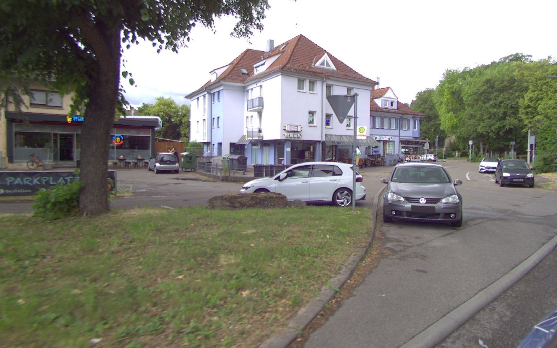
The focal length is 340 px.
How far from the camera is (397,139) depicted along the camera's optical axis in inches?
1937

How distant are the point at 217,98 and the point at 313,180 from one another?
29.5m

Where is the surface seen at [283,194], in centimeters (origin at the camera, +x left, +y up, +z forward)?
(-14, -56, 967)

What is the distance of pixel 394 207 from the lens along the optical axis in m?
7.78

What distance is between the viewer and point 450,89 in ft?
252

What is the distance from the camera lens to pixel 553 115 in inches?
1260

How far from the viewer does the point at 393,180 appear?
8708mm

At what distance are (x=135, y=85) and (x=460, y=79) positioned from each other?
269 feet

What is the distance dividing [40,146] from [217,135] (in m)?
17.2

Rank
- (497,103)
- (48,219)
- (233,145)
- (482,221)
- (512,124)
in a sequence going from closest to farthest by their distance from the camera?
1. (48,219)
2. (482,221)
3. (233,145)
4. (512,124)
5. (497,103)

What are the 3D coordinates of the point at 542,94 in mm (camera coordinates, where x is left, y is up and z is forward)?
(-26327, 7639, 33655)

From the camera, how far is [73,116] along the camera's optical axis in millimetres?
7994

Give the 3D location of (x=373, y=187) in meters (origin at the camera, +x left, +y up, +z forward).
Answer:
(-4.79, -0.66, 17.18)

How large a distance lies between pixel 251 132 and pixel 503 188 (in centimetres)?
2300

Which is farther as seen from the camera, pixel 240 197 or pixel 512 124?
pixel 512 124

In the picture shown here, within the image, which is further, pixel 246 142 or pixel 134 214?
pixel 246 142

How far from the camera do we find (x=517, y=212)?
32.4 feet

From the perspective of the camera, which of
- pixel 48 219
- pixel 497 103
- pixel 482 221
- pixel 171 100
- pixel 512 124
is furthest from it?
pixel 497 103

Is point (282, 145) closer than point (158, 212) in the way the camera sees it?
No

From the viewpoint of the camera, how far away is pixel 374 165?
38123mm

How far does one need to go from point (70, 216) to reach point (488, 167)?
109ft

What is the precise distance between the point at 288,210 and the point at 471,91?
80027 millimetres

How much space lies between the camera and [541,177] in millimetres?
22134
